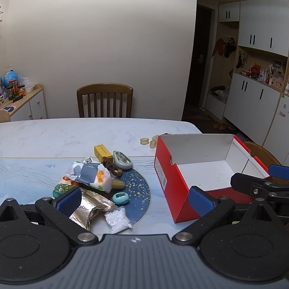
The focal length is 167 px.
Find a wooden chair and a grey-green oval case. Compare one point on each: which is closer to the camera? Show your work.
Wooden chair: pixel (105, 100), depth ≈ 135.8 cm
Grey-green oval case: pixel (123, 160), depth ≈ 49.6 cm
Comparison: 49.6 < 135.8
Answer: grey-green oval case
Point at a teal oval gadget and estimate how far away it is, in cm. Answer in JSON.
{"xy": [120, 198], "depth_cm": 38.1}
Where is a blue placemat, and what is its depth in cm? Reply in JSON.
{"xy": [139, 189], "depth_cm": 43.4}
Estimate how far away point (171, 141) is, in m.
0.47
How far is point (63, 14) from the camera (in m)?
0.91
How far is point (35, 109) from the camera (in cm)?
110.5
